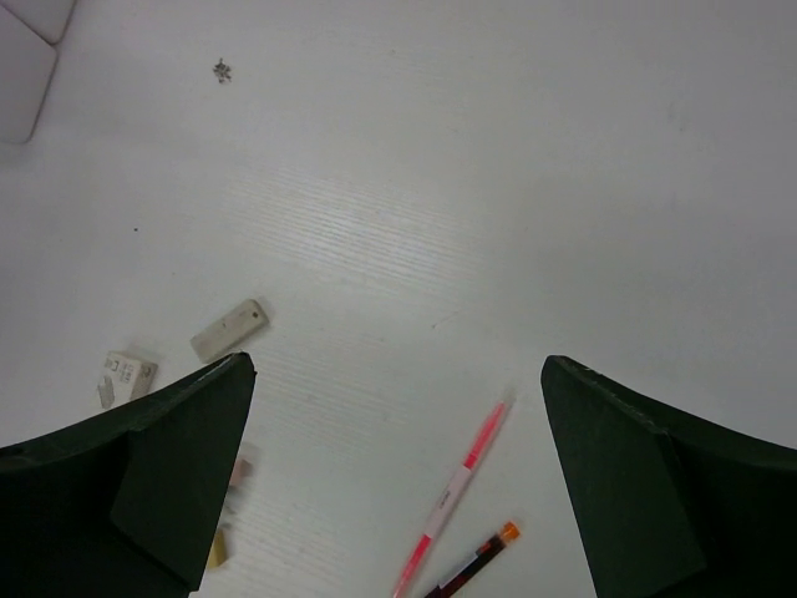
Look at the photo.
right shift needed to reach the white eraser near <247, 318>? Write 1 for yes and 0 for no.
0
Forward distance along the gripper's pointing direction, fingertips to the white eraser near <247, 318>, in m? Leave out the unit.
0.13
